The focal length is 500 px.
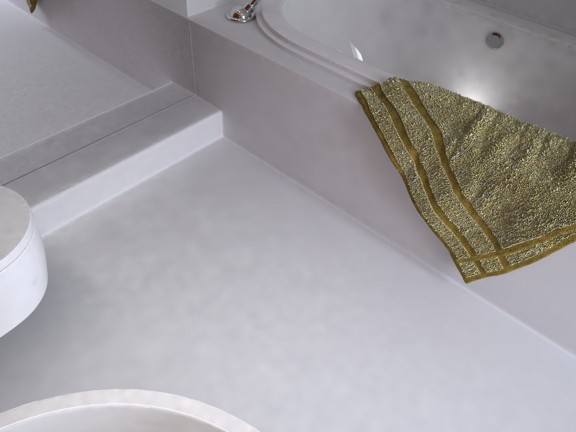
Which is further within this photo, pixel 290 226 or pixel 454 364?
pixel 290 226

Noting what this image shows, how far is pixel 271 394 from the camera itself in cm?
133

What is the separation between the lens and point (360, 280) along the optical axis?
1.61 metres

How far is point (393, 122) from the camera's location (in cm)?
145

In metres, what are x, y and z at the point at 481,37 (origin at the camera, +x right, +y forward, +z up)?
(0.79, 2.03, 0.72)

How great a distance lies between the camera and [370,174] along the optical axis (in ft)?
5.39

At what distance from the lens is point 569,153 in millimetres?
1296

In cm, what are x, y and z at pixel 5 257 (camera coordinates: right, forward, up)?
(-60, 105, -9)

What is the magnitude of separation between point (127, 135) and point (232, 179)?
1.39ft

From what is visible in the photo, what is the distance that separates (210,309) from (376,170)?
27.0 inches

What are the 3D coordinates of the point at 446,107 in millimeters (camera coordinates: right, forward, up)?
(456, 1437, 312)

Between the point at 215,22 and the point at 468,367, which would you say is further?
the point at 215,22

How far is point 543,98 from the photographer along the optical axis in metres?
1.97

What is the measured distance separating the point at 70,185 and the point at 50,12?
539mm

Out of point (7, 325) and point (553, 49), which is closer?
point (7, 325)

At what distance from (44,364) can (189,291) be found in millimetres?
439

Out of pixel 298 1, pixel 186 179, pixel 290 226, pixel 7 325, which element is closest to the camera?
pixel 7 325

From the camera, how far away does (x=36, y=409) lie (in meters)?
0.40

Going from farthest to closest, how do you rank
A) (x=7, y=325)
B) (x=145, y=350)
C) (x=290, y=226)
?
(x=290, y=226) → (x=145, y=350) → (x=7, y=325)

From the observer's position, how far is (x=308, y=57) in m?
1.69

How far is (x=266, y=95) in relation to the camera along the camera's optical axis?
5.90 ft

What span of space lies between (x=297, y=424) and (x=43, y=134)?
4.03ft

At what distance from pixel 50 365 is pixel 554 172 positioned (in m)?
1.43
